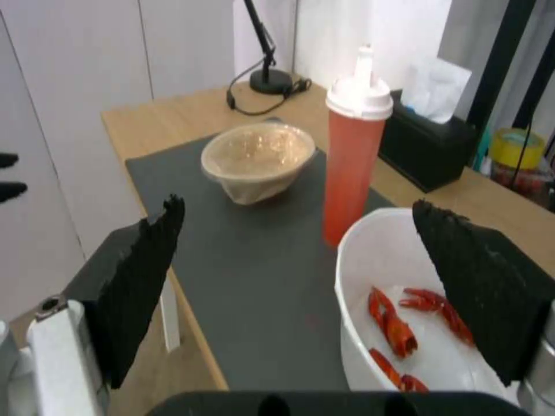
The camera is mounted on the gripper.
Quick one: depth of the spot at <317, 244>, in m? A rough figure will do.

0.46 m

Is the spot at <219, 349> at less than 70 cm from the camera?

yes

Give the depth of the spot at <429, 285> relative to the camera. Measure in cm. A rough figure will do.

38 cm

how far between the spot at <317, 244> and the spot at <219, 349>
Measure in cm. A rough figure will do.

20 cm

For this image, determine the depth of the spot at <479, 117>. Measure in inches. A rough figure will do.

29 in

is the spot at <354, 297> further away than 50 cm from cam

no

